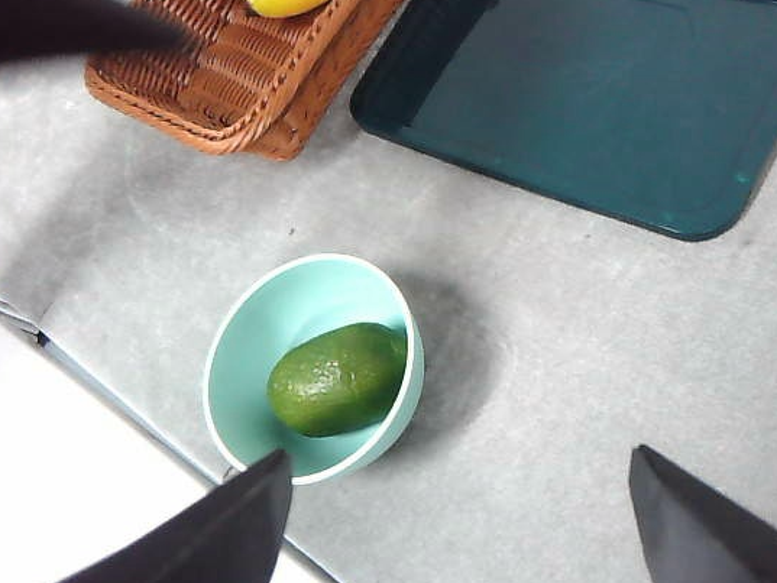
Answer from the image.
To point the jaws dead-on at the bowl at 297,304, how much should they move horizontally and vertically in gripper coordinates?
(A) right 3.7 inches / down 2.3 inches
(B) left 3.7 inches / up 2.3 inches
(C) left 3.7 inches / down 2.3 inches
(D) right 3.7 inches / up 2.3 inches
(C)
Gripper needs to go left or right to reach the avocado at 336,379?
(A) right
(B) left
(B)
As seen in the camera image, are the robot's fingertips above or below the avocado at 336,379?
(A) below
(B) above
(A)
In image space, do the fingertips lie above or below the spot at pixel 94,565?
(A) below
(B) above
(B)
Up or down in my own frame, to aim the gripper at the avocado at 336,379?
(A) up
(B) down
(B)
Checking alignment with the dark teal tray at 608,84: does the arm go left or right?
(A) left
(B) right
(B)
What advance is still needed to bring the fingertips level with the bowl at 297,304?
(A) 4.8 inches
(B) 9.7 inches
(B)
